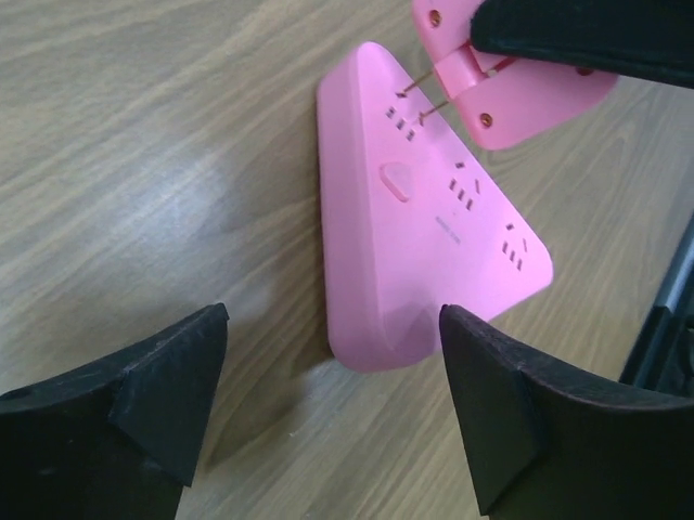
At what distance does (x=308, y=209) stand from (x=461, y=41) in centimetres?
8.8

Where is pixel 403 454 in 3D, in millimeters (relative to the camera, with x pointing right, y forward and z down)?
(25, 198, 88)

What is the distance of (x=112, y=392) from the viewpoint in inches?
3.07

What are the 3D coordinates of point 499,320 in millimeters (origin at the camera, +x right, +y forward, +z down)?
(86, 244, 31)

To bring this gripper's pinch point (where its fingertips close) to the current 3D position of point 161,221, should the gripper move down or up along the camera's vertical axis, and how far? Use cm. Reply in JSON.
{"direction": "up", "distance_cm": 3.2}

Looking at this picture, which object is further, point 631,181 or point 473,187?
point 631,181

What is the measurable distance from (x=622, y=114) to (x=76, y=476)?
430 millimetres

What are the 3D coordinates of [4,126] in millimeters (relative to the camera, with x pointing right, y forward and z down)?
(-109, 133, -44)

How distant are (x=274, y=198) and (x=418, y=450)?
0.445ft

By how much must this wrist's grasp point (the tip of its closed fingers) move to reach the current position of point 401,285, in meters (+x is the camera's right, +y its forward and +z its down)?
(0.024, 0.004, -0.009)

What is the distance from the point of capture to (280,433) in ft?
0.553

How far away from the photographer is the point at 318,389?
0.588 ft

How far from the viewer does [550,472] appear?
70mm

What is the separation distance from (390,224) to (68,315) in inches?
4.44

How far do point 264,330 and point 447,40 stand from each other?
0.415ft

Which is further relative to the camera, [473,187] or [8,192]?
[473,187]

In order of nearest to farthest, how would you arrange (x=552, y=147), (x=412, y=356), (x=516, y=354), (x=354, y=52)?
(x=516, y=354) → (x=412, y=356) → (x=354, y=52) → (x=552, y=147)

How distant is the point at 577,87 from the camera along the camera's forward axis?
0.423 feet

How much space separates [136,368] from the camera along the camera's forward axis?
0.088m

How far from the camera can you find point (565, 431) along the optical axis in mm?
63

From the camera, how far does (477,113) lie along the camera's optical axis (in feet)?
0.497

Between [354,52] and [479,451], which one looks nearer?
[479,451]

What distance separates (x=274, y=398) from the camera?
0.169 m

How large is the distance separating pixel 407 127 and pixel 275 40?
0.073 meters

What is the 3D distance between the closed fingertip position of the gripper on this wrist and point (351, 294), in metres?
0.010

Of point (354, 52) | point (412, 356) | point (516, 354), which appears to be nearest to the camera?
point (516, 354)

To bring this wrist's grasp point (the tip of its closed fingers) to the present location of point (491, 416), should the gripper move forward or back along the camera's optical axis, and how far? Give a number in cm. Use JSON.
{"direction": "back", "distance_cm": 5.3}
